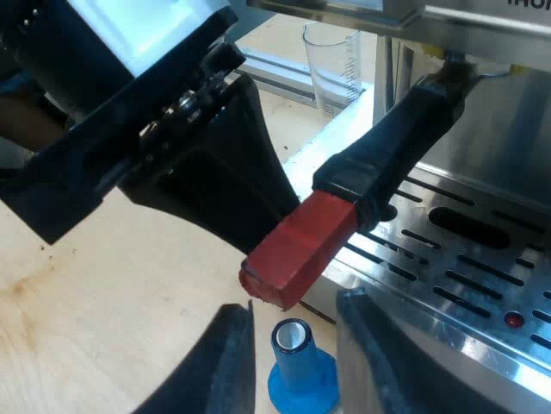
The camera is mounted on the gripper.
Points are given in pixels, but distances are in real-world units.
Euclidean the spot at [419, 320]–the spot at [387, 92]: 6.7 inches
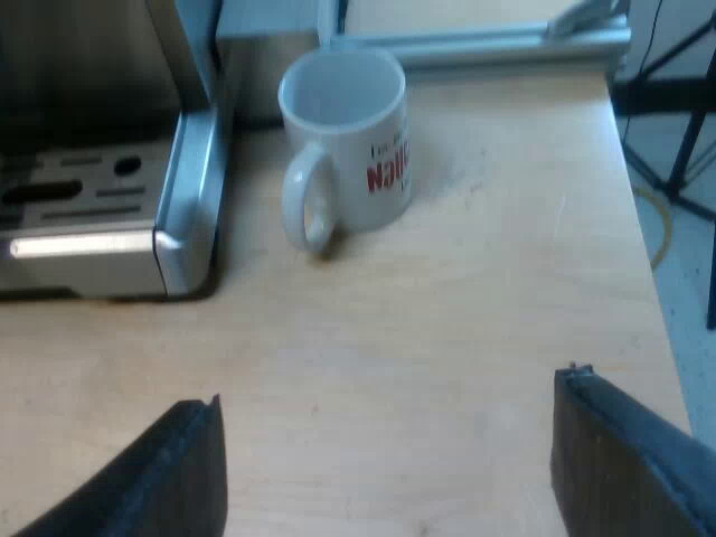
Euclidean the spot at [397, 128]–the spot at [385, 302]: 4.4 inches
